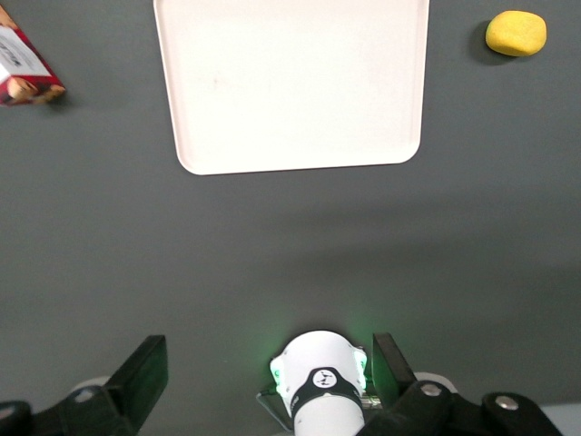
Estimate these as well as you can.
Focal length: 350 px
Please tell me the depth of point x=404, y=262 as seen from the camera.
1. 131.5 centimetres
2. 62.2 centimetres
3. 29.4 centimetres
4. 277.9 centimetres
2.
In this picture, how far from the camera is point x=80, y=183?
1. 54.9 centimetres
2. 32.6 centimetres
1.
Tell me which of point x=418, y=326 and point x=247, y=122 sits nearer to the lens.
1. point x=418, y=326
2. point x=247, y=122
2.
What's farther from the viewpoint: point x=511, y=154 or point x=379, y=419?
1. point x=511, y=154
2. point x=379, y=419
1.
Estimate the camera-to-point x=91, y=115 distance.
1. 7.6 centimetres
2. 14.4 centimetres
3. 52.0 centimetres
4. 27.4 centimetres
3.
